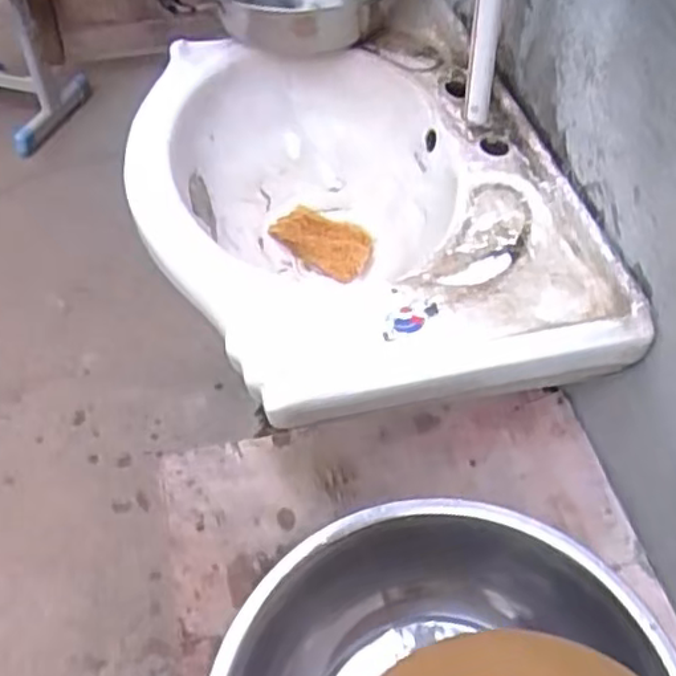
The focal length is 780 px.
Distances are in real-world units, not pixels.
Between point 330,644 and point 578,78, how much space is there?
1.779 feet

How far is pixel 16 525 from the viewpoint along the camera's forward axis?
4.555 ft

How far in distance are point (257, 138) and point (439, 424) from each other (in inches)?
16.10

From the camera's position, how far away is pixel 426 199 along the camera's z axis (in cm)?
84.7

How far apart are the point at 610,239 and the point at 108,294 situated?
4.184 ft

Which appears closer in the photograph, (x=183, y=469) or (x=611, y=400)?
(x=611, y=400)

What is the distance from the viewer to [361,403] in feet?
2.04

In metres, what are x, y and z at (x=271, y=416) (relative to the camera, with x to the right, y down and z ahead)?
(-0.052, 0.061, 0.611)

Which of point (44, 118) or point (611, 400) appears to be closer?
point (611, 400)

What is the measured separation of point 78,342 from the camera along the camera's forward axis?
5.384 ft

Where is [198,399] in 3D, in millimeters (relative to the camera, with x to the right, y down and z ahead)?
(-272, 119, 1534)

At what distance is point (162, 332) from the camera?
64.44 inches

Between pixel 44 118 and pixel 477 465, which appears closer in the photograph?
pixel 477 465

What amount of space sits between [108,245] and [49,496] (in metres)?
0.63

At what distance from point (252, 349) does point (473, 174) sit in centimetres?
29.1

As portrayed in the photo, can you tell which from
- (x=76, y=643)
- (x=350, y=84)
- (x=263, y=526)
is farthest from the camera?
(x=76, y=643)

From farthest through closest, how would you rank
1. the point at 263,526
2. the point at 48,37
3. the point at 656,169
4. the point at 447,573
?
the point at 48,37, the point at 263,526, the point at 447,573, the point at 656,169

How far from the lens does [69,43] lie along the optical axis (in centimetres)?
215.6

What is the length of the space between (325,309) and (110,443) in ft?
3.12

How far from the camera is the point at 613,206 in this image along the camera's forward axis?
677 millimetres

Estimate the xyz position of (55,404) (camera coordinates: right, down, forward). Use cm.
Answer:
(-55.7, 13.1, 155.4)

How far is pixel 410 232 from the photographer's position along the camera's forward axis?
874 mm

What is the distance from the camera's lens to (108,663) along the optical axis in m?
1.25
